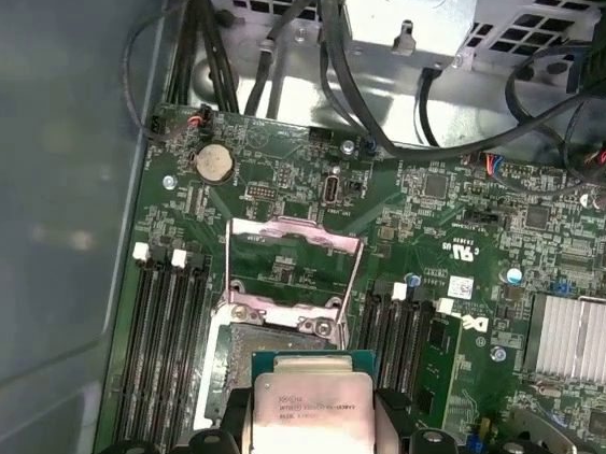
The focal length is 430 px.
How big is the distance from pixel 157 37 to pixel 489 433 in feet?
0.90

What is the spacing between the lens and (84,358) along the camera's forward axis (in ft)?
0.68

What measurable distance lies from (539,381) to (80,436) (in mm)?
250

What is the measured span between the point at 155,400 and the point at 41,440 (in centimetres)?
5.8

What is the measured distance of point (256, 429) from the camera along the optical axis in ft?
0.47

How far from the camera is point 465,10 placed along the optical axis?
0.16 m

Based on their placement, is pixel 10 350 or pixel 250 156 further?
pixel 250 156

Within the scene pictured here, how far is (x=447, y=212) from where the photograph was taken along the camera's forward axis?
24.0 cm

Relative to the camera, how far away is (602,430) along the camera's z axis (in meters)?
0.23

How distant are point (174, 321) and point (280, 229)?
0.251 feet

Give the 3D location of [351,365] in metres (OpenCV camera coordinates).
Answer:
(0.018, 0.051, 0.156)

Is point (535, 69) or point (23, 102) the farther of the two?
point (535, 69)

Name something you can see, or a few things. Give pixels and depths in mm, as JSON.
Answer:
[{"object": "cpu cover", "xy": [291, 229], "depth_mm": 230}]

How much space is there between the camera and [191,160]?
0.23m

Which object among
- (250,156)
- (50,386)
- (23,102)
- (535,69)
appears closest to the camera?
(23,102)

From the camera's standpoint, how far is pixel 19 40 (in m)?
0.12

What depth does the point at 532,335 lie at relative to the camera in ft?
0.76

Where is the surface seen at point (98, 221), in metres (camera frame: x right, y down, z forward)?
(-0.098, -0.003, 0.201)
